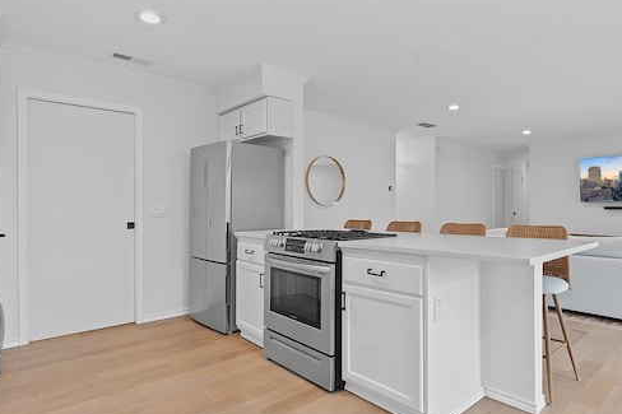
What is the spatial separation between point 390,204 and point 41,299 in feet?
14.0

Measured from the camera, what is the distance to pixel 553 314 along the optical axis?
378 cm

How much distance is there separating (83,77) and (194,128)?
990mm

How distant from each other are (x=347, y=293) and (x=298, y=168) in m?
1.79

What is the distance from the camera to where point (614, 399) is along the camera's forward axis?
82.6 inches

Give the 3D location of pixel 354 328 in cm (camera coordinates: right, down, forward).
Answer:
(25, 68, 225)

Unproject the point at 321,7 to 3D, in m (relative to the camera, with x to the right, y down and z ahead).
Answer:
(0.07, -1.23, 2.51)

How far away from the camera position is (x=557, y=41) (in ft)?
9.50

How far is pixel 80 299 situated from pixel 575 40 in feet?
14.5

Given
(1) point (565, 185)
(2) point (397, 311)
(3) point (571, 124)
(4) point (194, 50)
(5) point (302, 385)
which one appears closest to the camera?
(2) point (397, 311)

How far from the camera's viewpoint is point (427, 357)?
186cm

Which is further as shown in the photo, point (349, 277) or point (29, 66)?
point (29, 66)

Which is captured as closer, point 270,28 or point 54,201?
point 270,28

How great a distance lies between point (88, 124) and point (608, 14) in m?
3.95

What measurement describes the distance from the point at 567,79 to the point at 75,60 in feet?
14.3

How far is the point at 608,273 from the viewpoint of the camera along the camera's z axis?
343cm

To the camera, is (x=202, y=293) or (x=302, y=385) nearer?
(x=302, y=385)

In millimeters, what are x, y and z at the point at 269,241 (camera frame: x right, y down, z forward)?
(-284, 244, 2868)

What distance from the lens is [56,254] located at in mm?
3429

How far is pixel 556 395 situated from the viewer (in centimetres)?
217

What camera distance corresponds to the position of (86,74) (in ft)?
11.6

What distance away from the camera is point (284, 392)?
2.34 meters

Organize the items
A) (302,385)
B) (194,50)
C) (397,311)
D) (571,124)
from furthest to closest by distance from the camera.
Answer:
(571,124) → (194,50) → (302,385) → (397,311)
